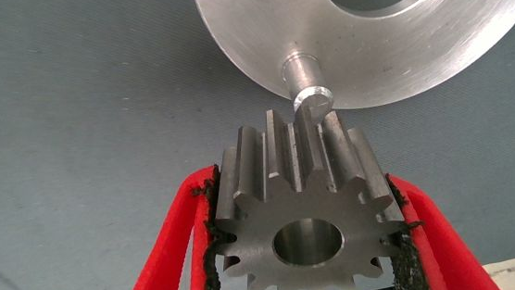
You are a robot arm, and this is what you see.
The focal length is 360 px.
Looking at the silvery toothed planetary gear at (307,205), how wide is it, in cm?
4.0 cm
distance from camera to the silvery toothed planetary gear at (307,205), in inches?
2.9 in
